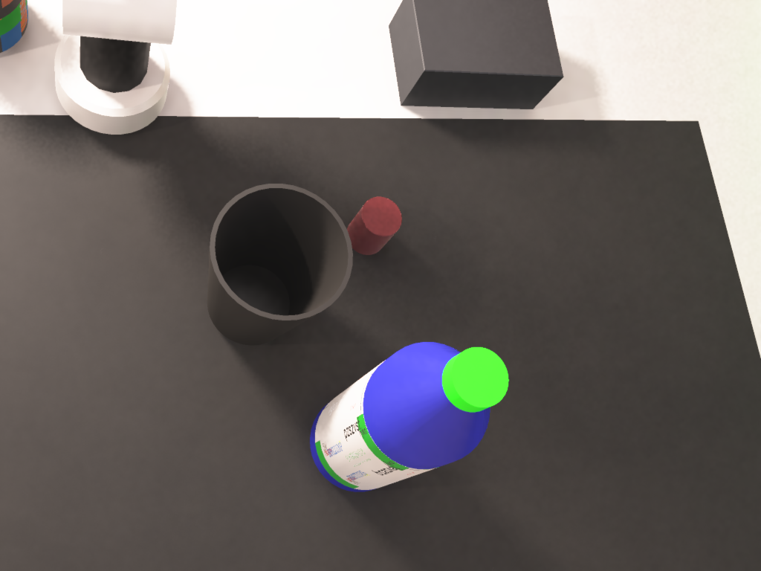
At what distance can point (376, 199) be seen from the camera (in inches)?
25.99

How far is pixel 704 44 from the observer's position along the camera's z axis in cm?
86.2

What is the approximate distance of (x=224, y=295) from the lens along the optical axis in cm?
54.5

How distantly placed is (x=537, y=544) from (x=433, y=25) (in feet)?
1.288

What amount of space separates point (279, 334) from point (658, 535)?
0.327 m

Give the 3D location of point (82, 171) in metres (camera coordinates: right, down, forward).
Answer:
(-0.207, -0.079, 0.643)

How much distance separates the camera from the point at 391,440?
494 millimetres

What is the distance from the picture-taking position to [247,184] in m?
0.678

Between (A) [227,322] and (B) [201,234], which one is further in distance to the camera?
(B) [201,234]

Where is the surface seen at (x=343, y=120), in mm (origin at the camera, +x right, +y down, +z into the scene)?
(-29, -128, 719)

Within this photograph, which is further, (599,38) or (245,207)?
(599,38)

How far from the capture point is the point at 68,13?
1.748 ft

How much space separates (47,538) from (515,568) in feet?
1.031

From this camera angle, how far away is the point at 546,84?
737 millimetres

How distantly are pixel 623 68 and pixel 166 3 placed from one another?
44.4 cm

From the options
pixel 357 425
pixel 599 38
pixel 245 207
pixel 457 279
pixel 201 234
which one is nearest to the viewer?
pixel 357 425

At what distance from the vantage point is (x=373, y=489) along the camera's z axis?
0.637m
